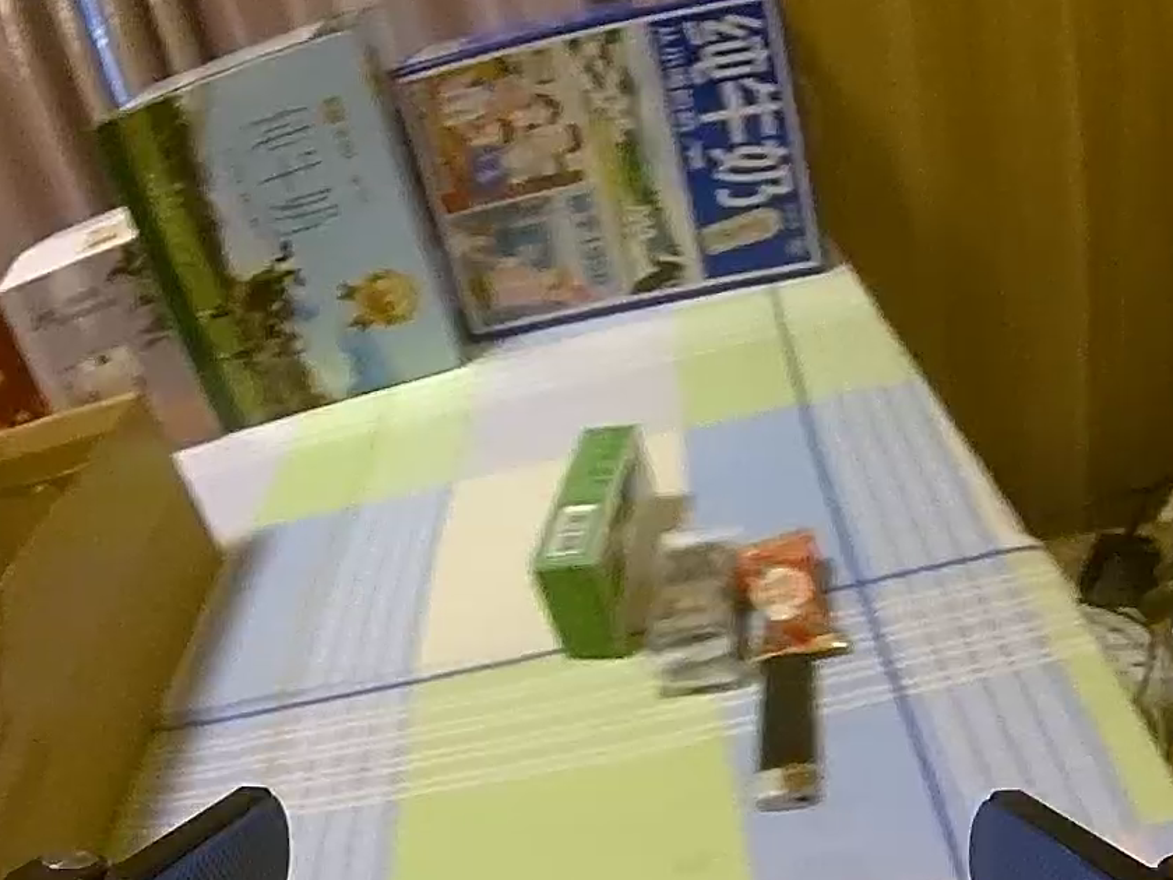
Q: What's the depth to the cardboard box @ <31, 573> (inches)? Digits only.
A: 17.2
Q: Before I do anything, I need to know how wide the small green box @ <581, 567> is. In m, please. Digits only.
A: 0.042
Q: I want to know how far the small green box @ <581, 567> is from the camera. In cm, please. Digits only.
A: 46.5
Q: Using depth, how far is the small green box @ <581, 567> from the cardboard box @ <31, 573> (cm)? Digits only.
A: 26.3
